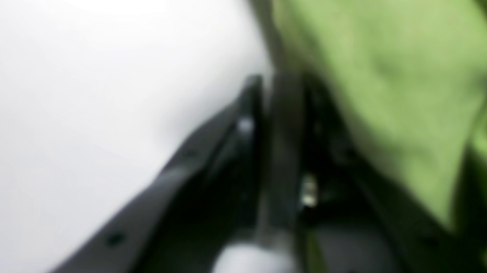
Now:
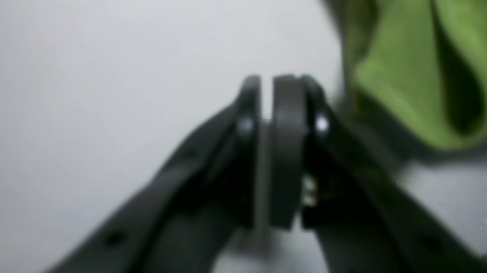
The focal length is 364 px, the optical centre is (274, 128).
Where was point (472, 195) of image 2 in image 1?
out of view
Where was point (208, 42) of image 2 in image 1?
hidden
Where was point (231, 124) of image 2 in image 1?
on the gripper
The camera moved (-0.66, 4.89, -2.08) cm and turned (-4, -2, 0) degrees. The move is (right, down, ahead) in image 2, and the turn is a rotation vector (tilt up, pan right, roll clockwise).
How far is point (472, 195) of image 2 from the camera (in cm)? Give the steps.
Match in image 1: out of view, so can't triangulate
Depth by eye ~ 17.9 cm
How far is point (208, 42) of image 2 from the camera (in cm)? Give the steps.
Match in image 1: hidden, so can't triangulate
Depth by eye ~ 12.3 cm
